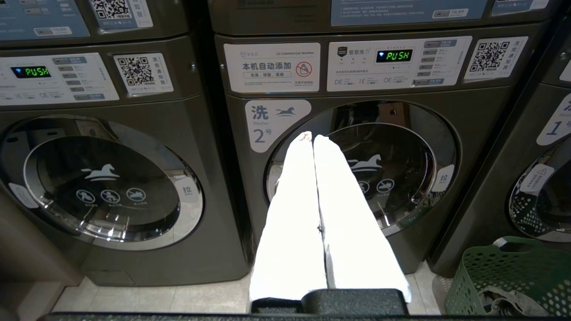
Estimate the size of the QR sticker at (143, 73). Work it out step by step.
Actual size ~ 9.8 cm
Opposite edges: (121, 75), (168, 72)
Size in the image = sqrt((168 - 121)**2 + (75 - 72)**2) = 47 px
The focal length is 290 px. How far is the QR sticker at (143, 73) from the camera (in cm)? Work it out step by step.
Depth = focal length * actual size / size in the image = 290 * 9.8 / 47 = 60.5 cm
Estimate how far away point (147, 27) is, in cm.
55.6
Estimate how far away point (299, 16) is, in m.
0.533
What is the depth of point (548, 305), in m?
1.033
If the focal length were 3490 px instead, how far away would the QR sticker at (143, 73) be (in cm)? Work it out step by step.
Depth = focal length * actual size / size in the image = 3490 * 9.8 / 47 = 727.7 cm
